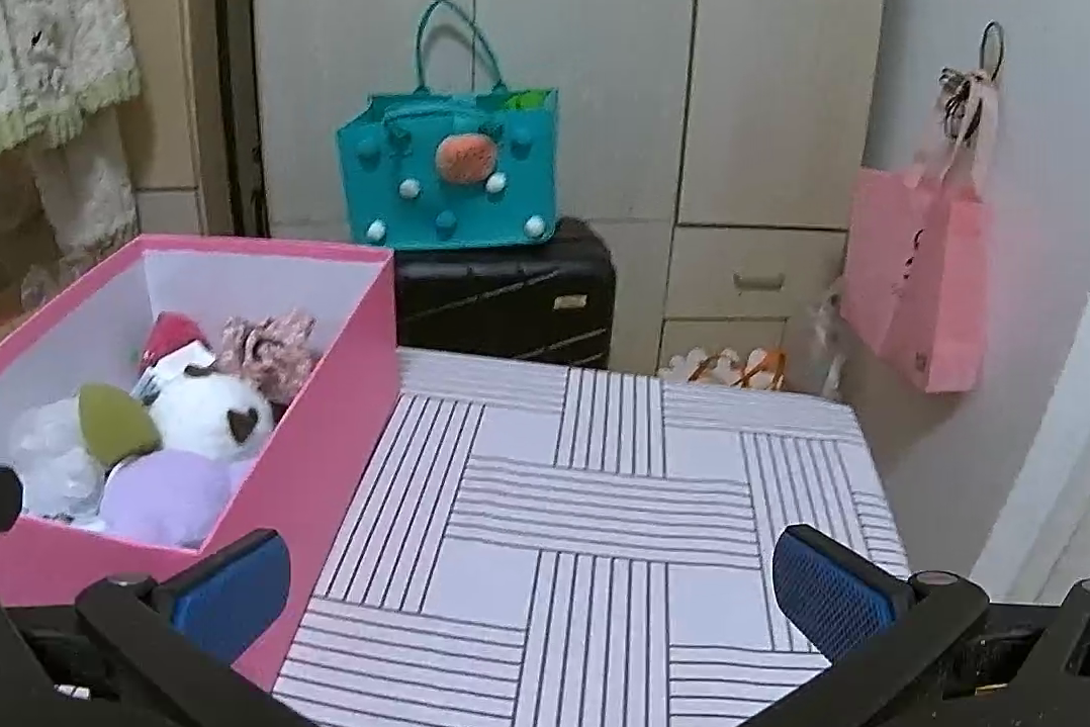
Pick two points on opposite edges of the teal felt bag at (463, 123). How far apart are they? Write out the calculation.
Real size ≈ 28.8 cm
Endpoints: (345, 123), (556, 123)
Size in the image = 556 - 345 = 211 px
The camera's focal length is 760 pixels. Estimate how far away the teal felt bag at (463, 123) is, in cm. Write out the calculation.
Distance from the camera = focal length × real size / size in the image = 760 × 28.8 / 211 = 103.7 cm
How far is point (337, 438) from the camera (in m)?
0.396
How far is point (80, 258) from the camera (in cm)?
110.8
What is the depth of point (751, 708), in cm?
31.8
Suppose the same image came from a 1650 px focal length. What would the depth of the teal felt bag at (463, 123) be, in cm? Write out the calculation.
Distance from the camera = focal length × real size / size in the image = 1650 × 28.8 / 211 = 225.2 cm
